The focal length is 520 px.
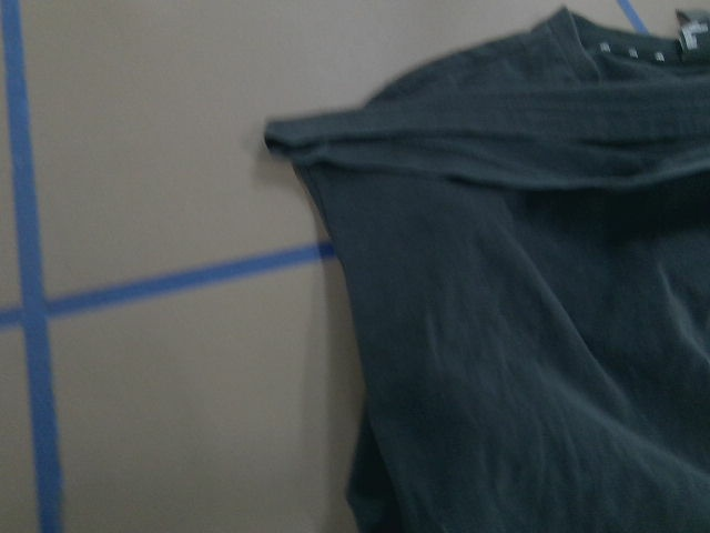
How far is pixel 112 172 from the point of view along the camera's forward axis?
0.850 feet

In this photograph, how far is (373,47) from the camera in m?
0.317

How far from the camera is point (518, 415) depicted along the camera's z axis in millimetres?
232

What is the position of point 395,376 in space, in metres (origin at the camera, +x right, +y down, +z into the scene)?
(0.018, 0.049, 0.236)

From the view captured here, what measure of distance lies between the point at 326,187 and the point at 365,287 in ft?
0.191

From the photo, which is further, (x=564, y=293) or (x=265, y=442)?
(x=564, y=293)

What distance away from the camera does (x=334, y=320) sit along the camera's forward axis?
0.248 m

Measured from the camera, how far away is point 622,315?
0.881 ft

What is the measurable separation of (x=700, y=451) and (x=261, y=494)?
20.9 centimetres

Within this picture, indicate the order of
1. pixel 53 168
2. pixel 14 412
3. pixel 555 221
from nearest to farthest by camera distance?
pixel 14 412 → pixel 53 168 → pixel 555 221

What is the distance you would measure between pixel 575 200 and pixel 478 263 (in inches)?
2.91

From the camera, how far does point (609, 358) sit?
0.260 meters

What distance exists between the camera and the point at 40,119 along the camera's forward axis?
0.264 m

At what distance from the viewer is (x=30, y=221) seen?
24.3cm

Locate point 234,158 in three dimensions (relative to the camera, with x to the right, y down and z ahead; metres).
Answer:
(-0.064, -0.059, 0.273)

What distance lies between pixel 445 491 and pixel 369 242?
12.0 centimetres

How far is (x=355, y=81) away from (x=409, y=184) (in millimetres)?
79

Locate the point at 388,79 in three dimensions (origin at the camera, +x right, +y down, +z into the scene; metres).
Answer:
(0.020, -0.114, 0.310)

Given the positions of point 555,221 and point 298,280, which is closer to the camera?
point 298,280

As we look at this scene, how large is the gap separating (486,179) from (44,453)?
242mm

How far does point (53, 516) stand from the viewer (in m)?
0.200

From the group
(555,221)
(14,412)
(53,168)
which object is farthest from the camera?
(555,221)

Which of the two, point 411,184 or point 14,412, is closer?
point 14,412
